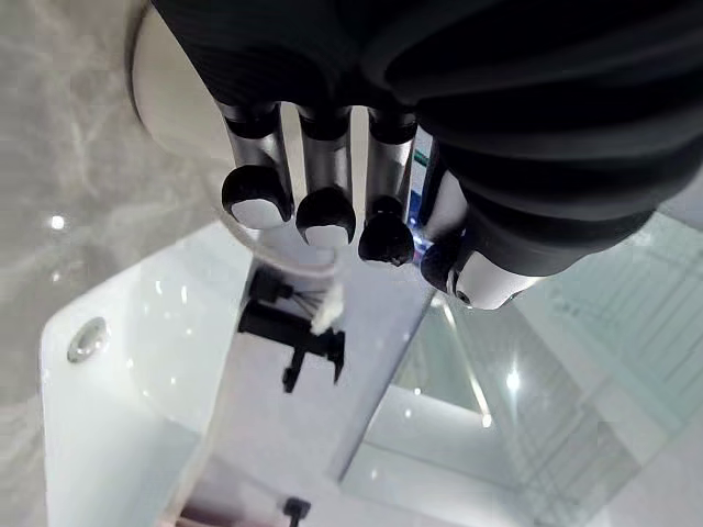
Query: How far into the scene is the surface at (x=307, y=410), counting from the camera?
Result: It's 67.8 centimeters away.
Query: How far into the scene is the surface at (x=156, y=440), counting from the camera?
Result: It's 49.3 centimeters away.
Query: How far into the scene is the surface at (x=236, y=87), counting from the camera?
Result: It's 7.3 centimeters away.
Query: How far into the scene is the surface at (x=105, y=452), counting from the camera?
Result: It's 42.9 centimeters away.
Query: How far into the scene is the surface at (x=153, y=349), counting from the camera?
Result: It's 46.3 centimeters away.
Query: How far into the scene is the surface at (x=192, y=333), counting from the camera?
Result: It's 46.4 centimeters away.
